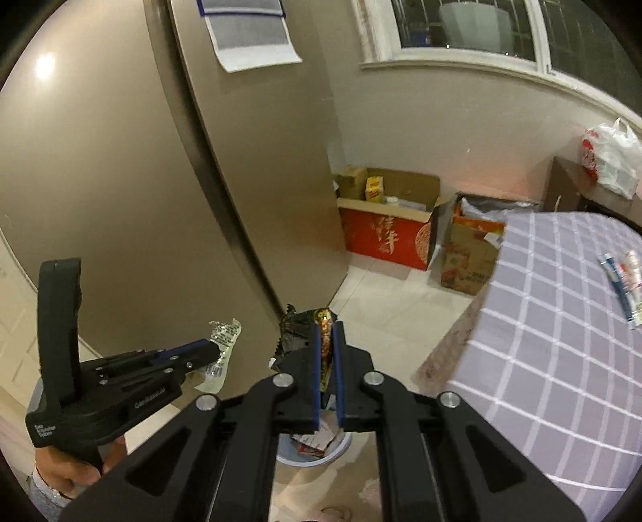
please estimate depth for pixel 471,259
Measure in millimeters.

832 millimeters

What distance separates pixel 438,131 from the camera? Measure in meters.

0.821 meters

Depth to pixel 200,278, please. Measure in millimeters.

503 millimeters

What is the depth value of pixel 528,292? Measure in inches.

5.9 inches

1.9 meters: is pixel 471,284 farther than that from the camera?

Nope

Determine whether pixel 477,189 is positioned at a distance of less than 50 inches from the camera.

Yep

